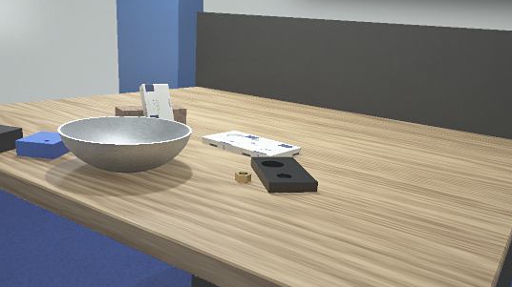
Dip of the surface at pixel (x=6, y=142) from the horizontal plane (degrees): 90
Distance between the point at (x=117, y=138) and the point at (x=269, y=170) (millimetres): 252
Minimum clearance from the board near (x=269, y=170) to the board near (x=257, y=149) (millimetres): 17
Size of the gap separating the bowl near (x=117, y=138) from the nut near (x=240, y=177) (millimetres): 81
